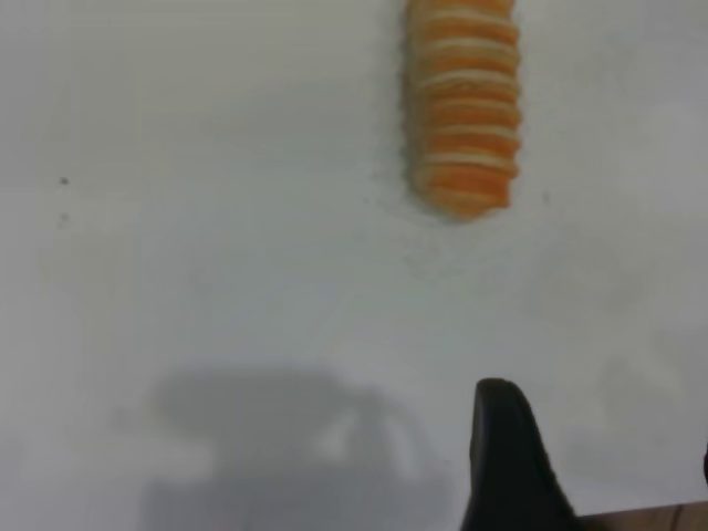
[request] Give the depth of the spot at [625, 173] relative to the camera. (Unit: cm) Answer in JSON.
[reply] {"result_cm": 41.1}
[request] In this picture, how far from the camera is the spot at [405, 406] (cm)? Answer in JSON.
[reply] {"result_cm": 37.0}
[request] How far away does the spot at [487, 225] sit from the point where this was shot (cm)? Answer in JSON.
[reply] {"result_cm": 39.5}
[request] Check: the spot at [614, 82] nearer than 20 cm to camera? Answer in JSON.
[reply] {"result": false}
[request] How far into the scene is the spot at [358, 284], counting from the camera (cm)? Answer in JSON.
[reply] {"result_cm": 37.9}
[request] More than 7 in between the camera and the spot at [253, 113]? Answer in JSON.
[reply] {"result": true}
